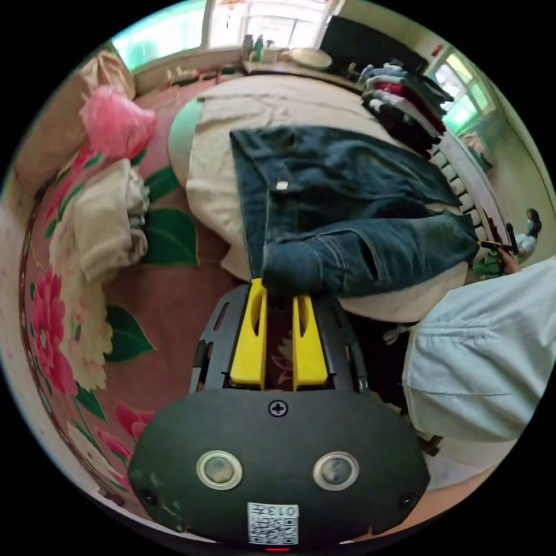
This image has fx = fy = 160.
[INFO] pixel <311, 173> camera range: 26.7 centimetres.
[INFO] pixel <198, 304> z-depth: 30.3 centimetres.
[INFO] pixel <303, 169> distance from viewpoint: 27.0 centimetres.
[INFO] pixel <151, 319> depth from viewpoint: 28.5 centimetres.
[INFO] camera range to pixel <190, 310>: 29.9 centimetres.
